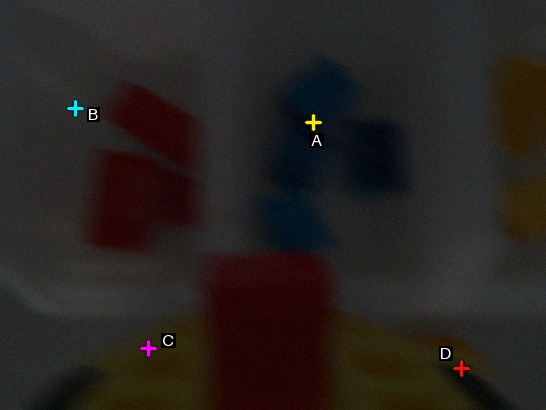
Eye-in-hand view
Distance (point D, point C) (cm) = 6
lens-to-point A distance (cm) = 21
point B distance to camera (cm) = 23
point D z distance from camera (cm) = 6
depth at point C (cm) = 7
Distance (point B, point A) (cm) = 16
